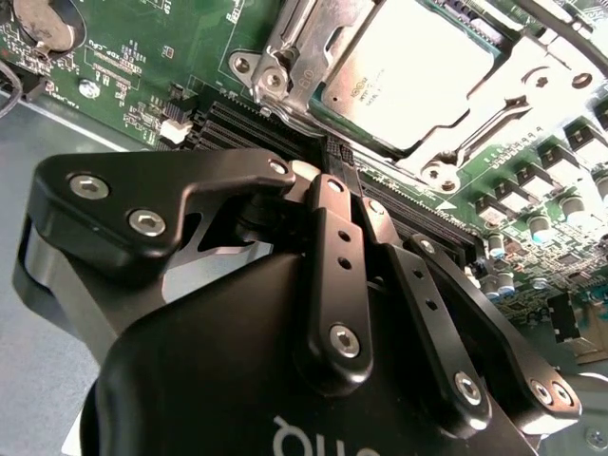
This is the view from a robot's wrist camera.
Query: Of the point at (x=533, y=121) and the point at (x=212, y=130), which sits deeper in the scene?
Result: the point at (x=212, y=130)
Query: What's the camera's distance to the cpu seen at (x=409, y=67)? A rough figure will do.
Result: 0.12 metres
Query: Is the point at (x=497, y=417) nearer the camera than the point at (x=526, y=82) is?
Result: yes
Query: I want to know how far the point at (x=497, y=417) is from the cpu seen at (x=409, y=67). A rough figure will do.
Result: 0.10 metres
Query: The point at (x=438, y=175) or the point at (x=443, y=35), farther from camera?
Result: the point at (x=438, y=175)
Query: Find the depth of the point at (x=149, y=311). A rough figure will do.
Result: 0.07 metres
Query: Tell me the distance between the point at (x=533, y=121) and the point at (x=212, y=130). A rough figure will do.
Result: 0.12 metres
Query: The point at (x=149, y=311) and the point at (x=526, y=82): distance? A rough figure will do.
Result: 0.12 metres
